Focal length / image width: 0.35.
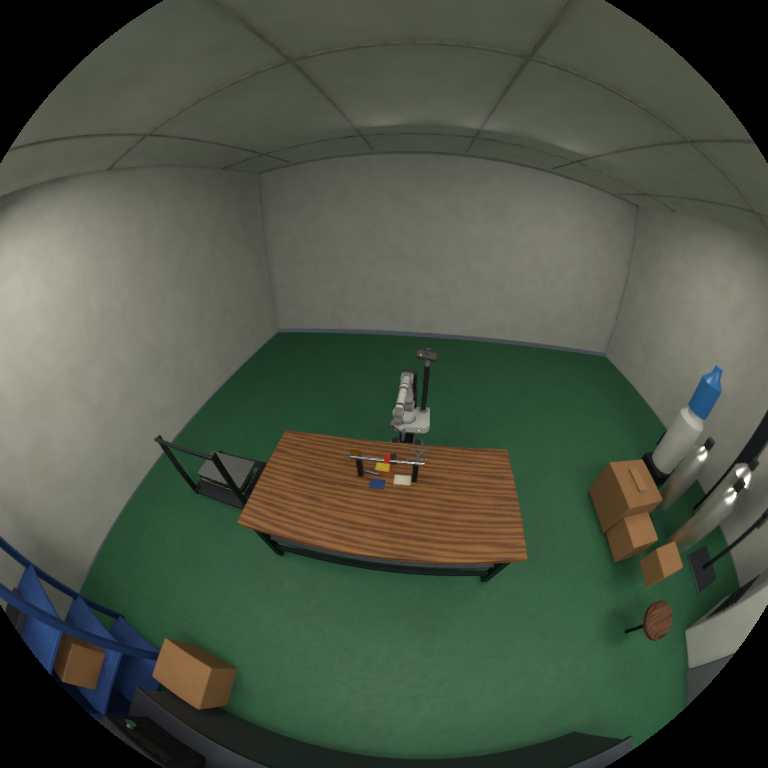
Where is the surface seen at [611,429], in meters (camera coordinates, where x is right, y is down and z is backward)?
(3.820, 0.764, -3.291)

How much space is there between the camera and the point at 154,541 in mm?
1885

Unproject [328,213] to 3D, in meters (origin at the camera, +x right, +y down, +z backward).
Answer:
(-1.202, -3.694, -4.885)

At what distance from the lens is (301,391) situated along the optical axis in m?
4.323

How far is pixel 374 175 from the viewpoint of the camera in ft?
14.132

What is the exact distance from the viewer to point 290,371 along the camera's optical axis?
4.856 metres

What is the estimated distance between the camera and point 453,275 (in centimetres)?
534.2

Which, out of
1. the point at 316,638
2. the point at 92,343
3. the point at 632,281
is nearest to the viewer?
the point at 316,638

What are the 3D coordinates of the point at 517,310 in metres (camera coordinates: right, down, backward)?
(3.104, -1.709, -5.516)

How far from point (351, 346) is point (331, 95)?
4650 mm

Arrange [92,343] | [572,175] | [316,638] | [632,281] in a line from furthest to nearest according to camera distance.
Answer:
[632,281] → [572,175] → [92,343] → [316,638]

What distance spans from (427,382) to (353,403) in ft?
6.116

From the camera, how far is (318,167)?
4.270m

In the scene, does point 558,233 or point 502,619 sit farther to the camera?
point 558,233

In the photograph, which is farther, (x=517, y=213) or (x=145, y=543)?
(x=517, y=213)

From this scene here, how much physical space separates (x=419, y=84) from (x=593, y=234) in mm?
5227

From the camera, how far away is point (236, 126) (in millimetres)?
1751

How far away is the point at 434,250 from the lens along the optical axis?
509.6cm

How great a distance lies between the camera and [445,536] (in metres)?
1.569

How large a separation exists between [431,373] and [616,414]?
3692 millimetres

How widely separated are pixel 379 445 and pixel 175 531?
263.8 centimetres

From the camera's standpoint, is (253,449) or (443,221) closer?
(253,449)

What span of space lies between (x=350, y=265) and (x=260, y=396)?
3429 millimetres
